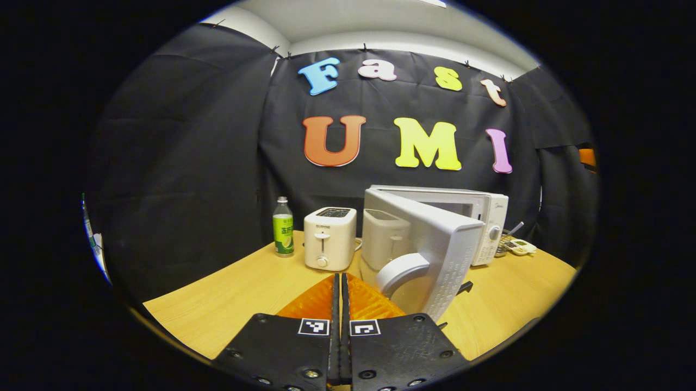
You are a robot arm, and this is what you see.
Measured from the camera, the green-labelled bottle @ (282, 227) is 48.0cm away.
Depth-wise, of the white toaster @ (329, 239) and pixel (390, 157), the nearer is the white toaster @ (329, 239).
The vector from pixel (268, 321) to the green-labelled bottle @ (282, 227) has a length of 44.5cm.
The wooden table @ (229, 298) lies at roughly 23.9cm from the camera.
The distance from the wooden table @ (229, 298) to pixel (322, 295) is 30.6cm.
